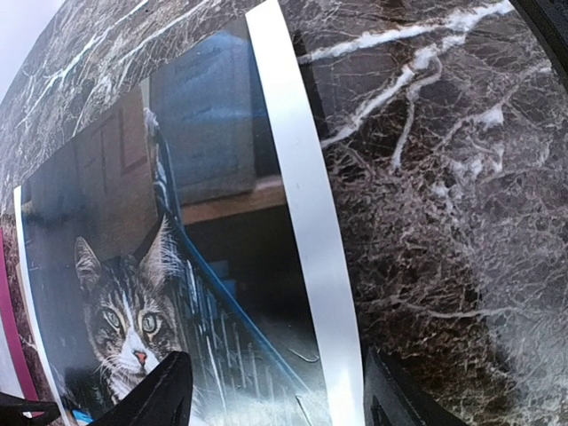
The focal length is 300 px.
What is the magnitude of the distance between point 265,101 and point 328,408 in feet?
0.41

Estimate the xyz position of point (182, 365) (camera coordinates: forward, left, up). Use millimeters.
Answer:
(90, 31, -51)

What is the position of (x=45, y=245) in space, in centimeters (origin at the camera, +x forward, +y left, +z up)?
(20.6, 19.5, -2.7)

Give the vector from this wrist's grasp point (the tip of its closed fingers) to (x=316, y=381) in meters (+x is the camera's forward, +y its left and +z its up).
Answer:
(0.011, -0.015, -0.013)

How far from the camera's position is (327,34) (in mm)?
107

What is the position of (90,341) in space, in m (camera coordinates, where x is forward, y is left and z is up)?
(0.173, 0.129, -0.089)

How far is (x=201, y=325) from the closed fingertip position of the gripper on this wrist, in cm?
4.9

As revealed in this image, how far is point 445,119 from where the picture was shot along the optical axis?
89mm

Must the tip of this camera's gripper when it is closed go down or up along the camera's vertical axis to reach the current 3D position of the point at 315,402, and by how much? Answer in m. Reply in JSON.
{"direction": "down", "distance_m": 0.023}

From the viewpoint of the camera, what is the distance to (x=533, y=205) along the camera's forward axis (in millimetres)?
75

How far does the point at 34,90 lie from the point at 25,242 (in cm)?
16.9

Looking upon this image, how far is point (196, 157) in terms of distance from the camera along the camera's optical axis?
131 millimetres

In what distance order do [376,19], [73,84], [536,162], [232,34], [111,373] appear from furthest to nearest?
[73,84]
[111,373]
[232,34]
[376,19]
[536,162]

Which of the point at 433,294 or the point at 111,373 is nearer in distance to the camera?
the point at 433,294

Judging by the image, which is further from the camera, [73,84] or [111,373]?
[73,84]

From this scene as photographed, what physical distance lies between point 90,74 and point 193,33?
0.348 feet

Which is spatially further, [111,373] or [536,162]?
[111,373]

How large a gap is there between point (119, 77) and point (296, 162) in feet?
0.46

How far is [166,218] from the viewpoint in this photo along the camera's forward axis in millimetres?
138

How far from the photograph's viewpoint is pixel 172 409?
7.7cm

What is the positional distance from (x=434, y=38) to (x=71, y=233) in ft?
0.78

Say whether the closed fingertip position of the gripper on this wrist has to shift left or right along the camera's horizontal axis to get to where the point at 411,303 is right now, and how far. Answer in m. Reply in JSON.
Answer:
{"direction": "right", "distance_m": 0.046}

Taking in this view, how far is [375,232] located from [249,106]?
71mm

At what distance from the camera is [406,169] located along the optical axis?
0.312 ft

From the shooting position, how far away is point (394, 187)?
0.318 ft

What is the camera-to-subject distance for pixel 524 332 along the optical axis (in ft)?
0.24

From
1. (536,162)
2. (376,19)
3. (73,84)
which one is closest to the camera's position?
(536,162)
